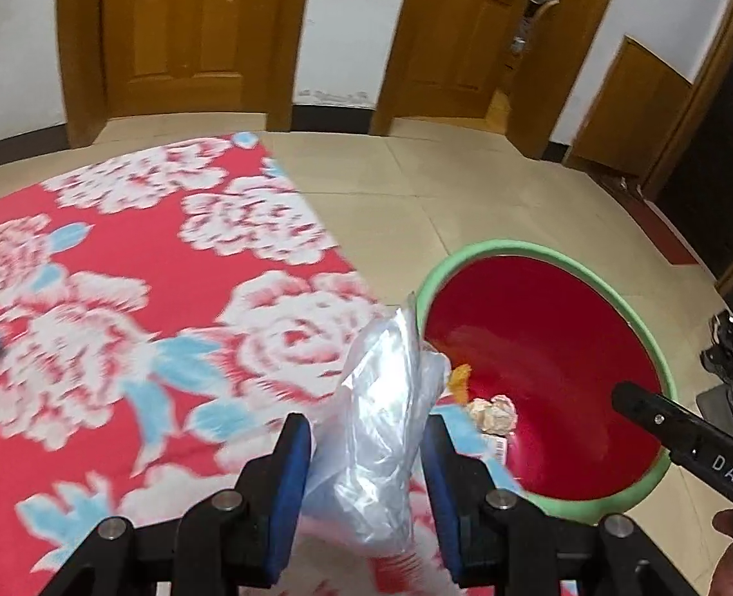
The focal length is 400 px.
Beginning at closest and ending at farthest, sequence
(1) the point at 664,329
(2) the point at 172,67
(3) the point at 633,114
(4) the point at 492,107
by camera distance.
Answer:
(1) the point at 664,329 → (2) the point at 172,67 → (3) the point at 633,114 → (4) the point at 492,107

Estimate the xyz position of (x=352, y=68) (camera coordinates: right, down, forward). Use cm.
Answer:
(-5.7, -92.9, 141.1)

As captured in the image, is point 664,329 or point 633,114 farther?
point 633,114

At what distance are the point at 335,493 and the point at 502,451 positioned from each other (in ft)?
1.402

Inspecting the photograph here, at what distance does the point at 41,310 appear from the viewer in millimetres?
186

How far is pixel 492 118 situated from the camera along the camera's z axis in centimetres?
225.5

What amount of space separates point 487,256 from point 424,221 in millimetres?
983

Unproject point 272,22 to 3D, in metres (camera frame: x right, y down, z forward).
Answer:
(-0.391, -1.153, 1.328)

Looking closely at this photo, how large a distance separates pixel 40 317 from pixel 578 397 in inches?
19.51

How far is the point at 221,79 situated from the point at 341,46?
571 mm

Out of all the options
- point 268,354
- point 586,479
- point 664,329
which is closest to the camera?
point 268,354

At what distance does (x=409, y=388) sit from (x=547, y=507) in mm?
165

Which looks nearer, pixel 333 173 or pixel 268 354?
pixel 268 354

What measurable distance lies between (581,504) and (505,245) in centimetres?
22.3

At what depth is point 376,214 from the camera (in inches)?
49.64

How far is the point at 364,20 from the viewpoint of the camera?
1.253 m

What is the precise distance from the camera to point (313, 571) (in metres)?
0.133

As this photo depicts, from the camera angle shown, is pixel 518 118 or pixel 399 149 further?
pixel 518 118

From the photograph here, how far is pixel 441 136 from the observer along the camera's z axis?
1.828 m

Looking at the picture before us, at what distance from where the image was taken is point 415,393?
0.347 ft

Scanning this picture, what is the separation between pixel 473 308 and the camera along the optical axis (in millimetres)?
380

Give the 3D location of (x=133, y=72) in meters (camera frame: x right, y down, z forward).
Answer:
(-1.047, -1.038, 1.348)

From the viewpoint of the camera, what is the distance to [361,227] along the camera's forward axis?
1.201 m
